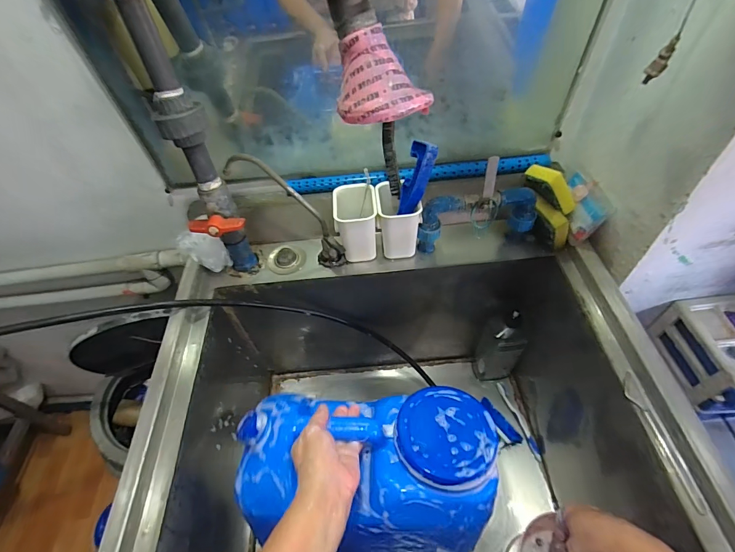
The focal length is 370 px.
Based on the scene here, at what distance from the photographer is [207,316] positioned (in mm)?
639

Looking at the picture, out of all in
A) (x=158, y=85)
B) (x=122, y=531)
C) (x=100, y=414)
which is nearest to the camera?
(x=122, y=531)

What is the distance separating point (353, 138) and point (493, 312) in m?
0.458

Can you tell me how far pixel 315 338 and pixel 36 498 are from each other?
1.253m

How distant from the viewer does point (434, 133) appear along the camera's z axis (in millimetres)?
668

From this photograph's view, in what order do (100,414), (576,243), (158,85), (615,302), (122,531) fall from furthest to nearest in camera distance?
1. (100,414)
2. (576,243)
3. (615,302)
4. (158,85)
5. (122,531)

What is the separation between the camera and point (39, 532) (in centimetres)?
123.6

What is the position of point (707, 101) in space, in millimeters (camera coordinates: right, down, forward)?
(388, -199, 438)

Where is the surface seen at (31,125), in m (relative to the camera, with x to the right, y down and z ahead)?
(-0.546, -0.244, 0.597)

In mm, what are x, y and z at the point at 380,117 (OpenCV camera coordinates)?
(8, -108, 255)

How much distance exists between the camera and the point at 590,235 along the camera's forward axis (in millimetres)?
657

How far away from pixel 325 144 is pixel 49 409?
1589 millimetres

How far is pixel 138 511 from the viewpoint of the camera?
0.447 m

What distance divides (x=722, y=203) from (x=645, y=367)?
0.233 meters

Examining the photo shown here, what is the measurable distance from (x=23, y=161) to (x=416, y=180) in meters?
0.702

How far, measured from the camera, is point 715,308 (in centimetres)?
68.1

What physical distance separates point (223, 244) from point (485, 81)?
516mm

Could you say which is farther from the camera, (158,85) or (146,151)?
(146,151)

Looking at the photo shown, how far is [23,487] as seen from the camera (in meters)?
1.344

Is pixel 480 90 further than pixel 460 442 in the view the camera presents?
Yes

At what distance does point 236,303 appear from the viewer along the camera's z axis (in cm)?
67.9

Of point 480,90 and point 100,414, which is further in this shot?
point 100,414

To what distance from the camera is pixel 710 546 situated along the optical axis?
41.5 centimetres
